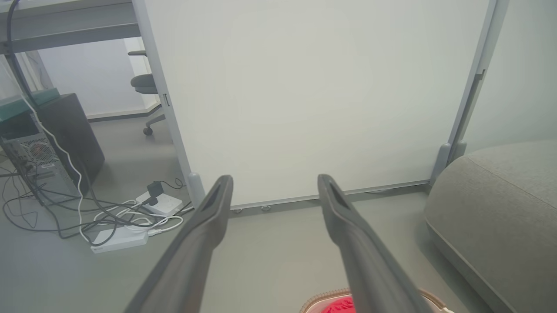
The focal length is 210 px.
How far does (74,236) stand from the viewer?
82.6cm

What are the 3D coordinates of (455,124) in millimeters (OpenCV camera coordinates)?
(663, -157, 778)

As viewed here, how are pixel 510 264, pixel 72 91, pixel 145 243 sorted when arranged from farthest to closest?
pixel 72 91, pixel 145 243, pixel 510 264

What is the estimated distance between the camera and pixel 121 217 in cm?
88.5

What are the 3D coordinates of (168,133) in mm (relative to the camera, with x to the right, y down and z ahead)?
(-998, -300, 1892)

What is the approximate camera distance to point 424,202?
0.889 metres

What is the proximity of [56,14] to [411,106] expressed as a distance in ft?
3.642

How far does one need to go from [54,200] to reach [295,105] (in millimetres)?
1278

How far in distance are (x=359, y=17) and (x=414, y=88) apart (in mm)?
298

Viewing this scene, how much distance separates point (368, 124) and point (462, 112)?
37.2 cm

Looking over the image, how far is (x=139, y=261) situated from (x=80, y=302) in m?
0.181

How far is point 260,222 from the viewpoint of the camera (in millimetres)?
842

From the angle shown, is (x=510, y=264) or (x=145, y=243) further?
(x=145, y=243)

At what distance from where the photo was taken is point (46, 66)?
2.172 metres

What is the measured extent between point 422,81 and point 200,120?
2.357ft

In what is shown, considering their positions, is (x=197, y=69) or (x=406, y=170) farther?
(x=406, y=170)

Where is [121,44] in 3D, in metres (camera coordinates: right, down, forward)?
(-1.652, -1.276, 2.133)

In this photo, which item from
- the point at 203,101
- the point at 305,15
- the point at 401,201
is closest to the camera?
the point at 305,15

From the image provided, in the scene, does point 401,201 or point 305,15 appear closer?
point 305,15

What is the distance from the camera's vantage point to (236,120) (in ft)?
2.148

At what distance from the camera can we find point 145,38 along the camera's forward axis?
51.1 centimetres

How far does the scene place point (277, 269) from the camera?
25.88 inches

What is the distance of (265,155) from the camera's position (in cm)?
72.9
